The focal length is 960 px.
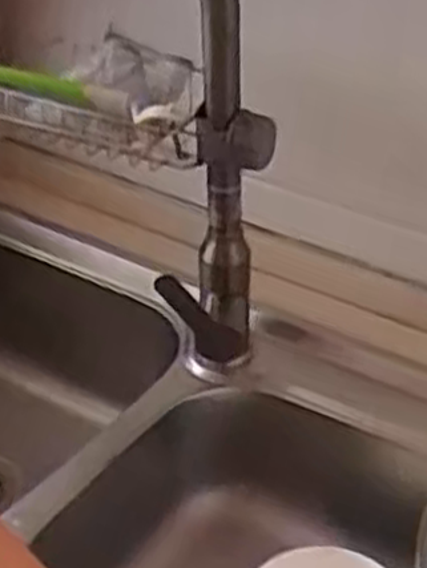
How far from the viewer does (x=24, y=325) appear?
3.512 ft

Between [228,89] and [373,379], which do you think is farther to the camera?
[373,379]

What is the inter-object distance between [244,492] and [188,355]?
5.38 inches

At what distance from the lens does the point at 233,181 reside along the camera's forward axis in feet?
2.558

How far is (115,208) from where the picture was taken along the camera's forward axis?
1078 mm

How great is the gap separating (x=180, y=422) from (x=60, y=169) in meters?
0.367

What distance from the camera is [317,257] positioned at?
0.955 meters

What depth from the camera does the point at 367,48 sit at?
0.946 m

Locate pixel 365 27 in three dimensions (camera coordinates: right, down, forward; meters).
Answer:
(0.140, -0.235, 0.925)

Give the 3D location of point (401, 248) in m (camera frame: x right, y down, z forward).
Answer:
(0.174, -0.032, 0.905)

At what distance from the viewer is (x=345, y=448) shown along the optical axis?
32.71 inches

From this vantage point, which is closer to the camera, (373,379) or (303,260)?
(373,379)

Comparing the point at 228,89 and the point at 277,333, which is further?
the point at 277,333

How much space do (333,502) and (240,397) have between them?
0.125m

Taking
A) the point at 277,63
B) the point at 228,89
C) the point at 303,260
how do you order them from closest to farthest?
the point at 228,89 < the point at 303,260 < the point at 277,63

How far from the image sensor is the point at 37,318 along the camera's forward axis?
105.9 centimetres

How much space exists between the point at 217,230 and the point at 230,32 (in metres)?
0.168

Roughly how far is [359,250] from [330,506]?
0.813 ft

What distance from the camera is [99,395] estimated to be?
103.7cm

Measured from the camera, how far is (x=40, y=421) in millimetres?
1076

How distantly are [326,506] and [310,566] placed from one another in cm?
8.0

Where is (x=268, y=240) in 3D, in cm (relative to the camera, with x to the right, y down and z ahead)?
(5.5, -4.3, 97.9)

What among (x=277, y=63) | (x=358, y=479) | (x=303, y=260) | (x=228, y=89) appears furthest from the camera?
(x=277, y=63)
